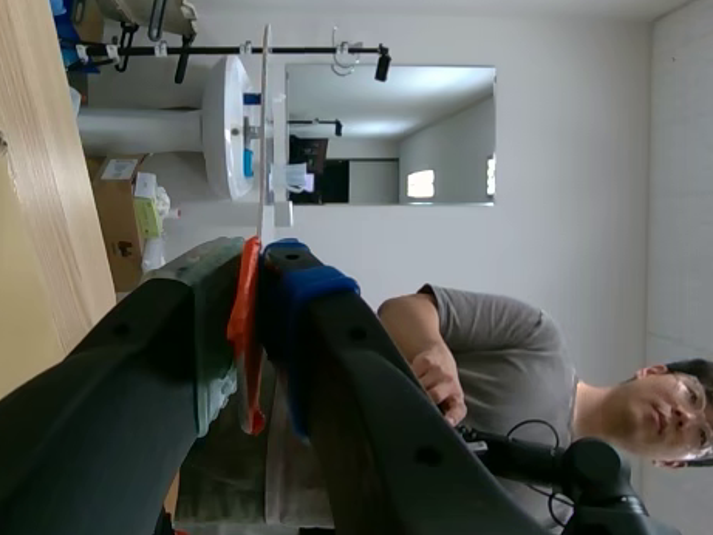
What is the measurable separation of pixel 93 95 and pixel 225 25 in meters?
0.59

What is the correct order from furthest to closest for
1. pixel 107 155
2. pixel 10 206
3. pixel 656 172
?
pixel 656 172 → pixel 107 155 → pixel 10 206

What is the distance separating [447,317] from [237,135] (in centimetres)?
150.2

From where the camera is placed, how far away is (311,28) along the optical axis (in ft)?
7.86

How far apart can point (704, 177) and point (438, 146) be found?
1023mm

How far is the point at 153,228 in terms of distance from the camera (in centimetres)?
212.2

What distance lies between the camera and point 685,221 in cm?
234.6

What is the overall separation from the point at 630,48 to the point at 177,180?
6.232 ft

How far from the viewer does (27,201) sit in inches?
16.18

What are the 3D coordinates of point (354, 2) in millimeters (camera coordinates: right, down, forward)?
(-6, -1013, 2265)

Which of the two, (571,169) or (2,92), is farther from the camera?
(571,169)

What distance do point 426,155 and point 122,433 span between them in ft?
8.86

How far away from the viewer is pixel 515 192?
2527 mm

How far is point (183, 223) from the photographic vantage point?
236.2cm

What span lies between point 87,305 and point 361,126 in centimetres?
227.5

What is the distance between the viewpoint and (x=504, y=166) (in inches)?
98.91

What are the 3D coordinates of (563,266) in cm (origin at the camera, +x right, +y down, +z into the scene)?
(85.4, -0.6, 256.8)

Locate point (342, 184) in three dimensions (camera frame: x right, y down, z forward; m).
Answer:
(-0.065, -0.371, 2.700)

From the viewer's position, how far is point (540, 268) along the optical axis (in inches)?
101.07

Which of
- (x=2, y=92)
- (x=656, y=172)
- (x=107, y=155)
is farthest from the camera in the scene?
(x=656, y=172)

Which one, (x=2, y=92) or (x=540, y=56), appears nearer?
(x=2, y=92)

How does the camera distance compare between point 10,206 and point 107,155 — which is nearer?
point 10,206

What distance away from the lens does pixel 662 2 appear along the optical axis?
227.7cm
